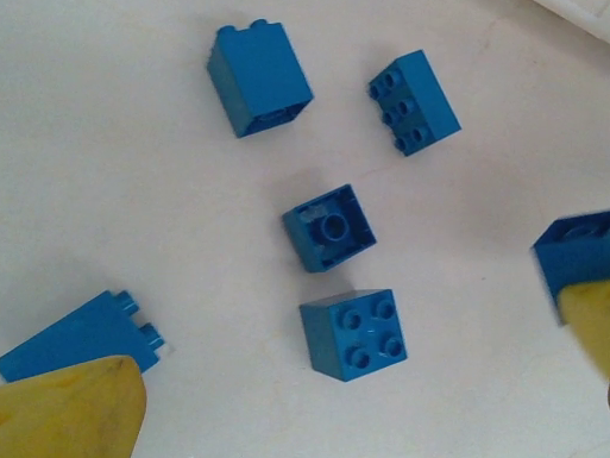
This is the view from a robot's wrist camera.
**If you cropped inward from the right edge of this photo, which would be cut off first, the blue brick at (255, 69) or the lego at (352, 330)?
A) the blue brick
B) the lego**
B

**If a robot told to pick up whichever of the blue brick at (255, 69) or the lego at (352, 330) is on the left grabbed the wrong one, which did it grab?
A) the lego
B) the blue brick**
A

